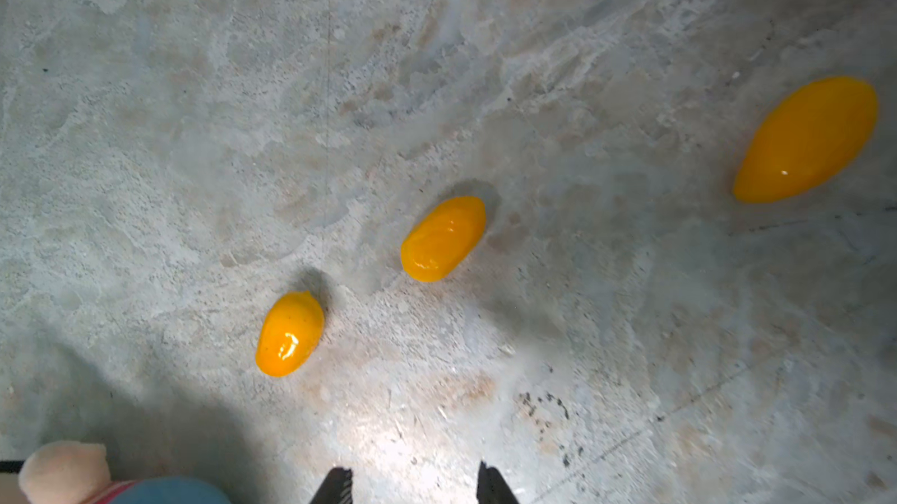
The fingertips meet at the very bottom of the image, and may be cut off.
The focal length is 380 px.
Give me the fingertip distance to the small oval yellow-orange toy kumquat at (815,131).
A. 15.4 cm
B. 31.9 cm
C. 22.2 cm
A

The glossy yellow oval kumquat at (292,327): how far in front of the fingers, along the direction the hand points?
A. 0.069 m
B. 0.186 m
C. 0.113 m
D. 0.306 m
A

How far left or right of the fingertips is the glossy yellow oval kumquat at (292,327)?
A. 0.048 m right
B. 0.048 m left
B

